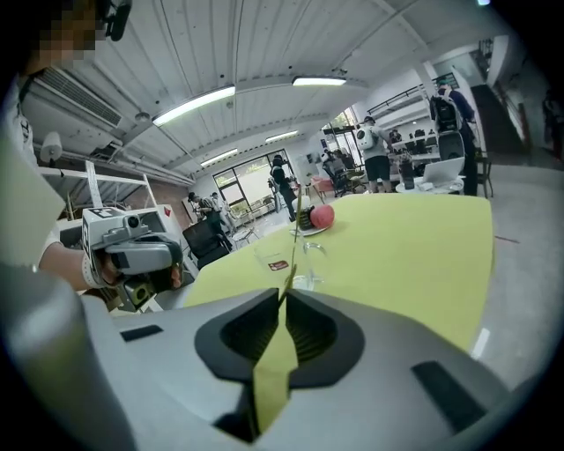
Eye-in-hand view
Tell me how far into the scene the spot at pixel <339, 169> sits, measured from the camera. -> 344 cm
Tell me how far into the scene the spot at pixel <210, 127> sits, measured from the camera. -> 218 cm
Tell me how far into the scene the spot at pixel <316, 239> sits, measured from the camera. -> 35 cm
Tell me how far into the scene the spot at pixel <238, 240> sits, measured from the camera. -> 191 cm
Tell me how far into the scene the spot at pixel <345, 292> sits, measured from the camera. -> 17 cm
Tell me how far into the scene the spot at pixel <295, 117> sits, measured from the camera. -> 316 cm
